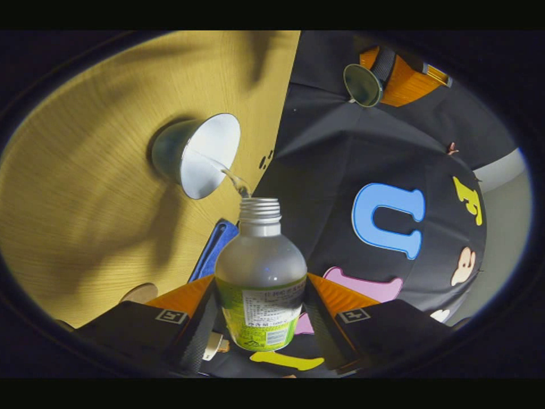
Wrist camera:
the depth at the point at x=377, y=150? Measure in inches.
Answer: 20.2 inches
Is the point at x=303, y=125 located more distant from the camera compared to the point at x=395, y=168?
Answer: yes
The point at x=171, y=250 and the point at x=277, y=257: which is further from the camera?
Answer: the point at x=171, y=250
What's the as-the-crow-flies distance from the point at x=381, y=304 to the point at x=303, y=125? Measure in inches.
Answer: 27.0 inches
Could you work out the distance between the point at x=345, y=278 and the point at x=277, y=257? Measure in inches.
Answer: 16.2 inches
